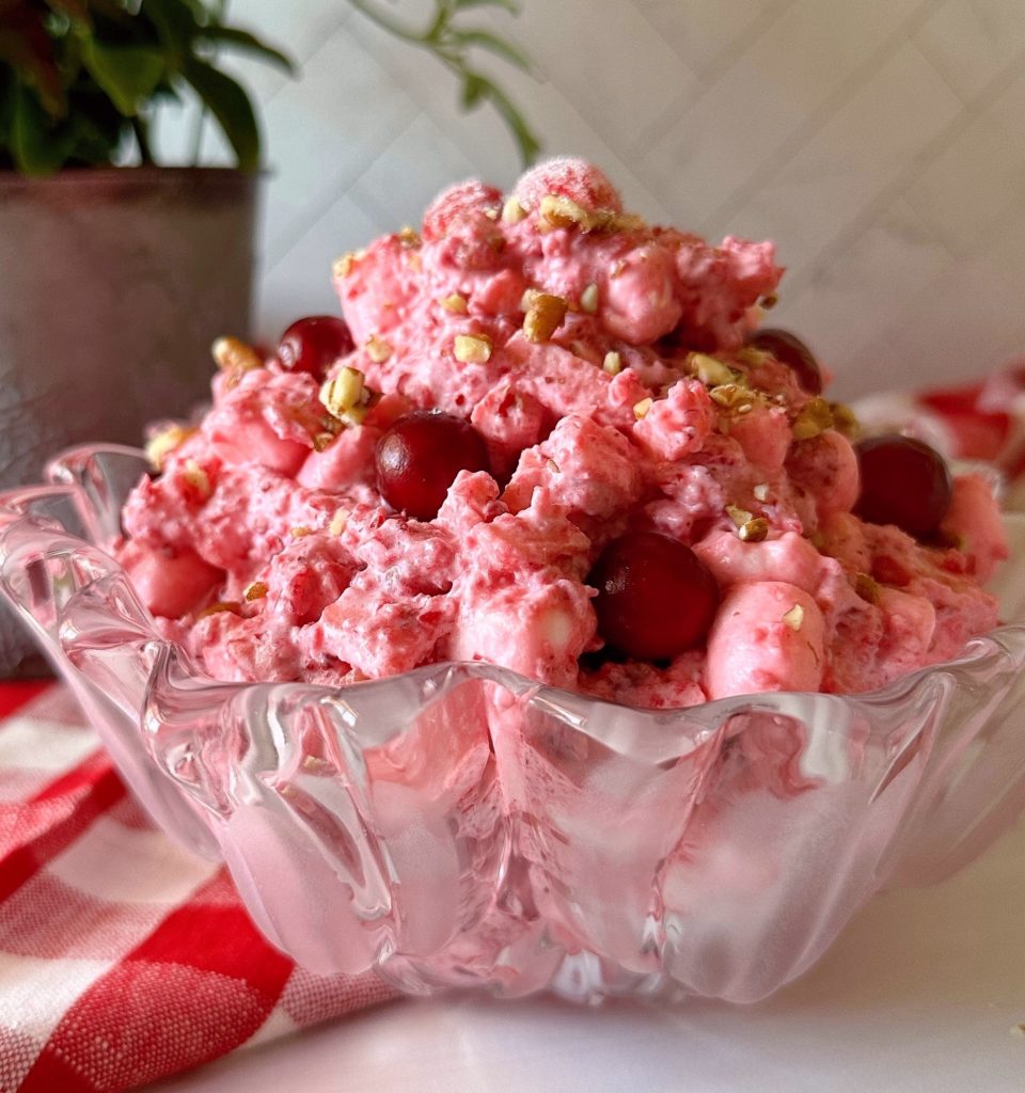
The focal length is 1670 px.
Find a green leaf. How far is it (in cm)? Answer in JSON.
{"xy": [227, 109], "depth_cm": 36.5}
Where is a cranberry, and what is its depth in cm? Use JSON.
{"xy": [652, 596], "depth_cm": 22.6}
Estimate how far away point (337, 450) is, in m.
0.252
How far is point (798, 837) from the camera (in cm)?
21.5
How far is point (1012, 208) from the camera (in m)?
0.471
